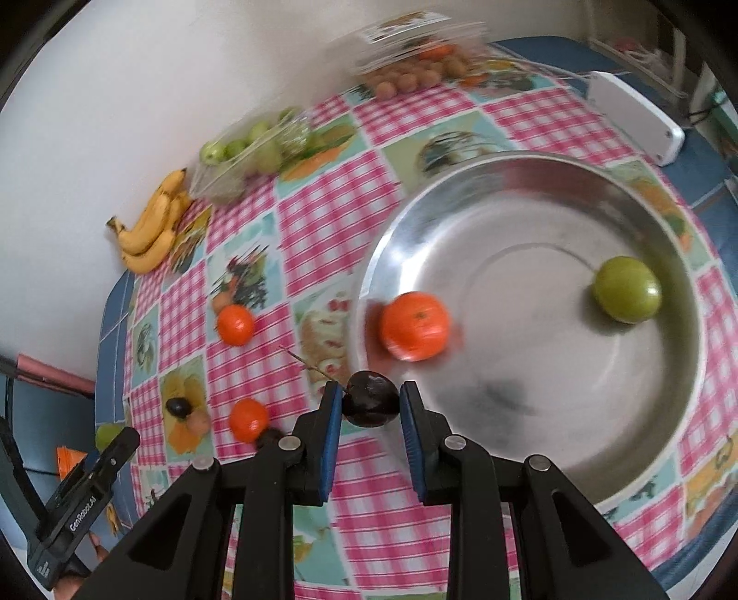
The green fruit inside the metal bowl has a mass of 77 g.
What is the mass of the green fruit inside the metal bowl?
77 g
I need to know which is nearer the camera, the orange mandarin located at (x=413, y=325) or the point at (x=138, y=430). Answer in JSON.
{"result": "orange mandarin located at (x=413, y=325)"}
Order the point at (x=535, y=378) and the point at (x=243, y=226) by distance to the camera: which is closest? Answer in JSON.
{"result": "point at (x=535, y=378)"}
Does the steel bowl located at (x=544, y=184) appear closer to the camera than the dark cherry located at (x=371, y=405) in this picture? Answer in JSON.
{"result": false}
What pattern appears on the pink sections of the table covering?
The pink sections have a pink and white checked pattern.
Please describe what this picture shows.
A two-fingered gripper holds a small dark fruit beside a large metal bowl containing an orange fruit and a green fruit, on a patterned tablecloth with bananas and other fruit nearby.
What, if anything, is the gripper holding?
A dark cherry with a stem
